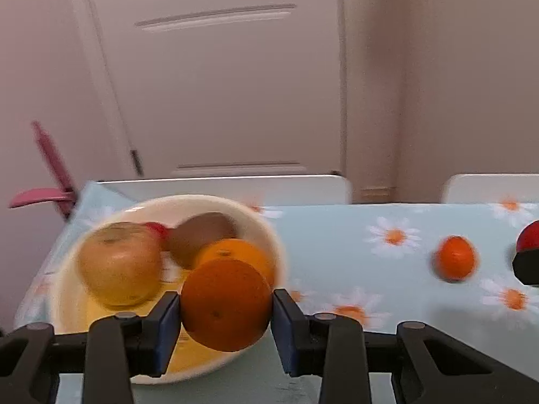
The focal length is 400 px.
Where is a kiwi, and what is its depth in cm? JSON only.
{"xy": [211, 227], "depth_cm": 35.6}
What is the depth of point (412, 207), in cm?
38.6
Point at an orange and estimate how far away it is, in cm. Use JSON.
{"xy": [226, 300], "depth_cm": 13.9}
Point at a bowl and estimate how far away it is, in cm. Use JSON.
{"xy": [73, 309], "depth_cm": 33.0}
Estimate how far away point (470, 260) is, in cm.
29.7
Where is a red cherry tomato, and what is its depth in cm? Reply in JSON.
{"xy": [538, 234], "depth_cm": 16.5}
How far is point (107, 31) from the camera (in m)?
1.186
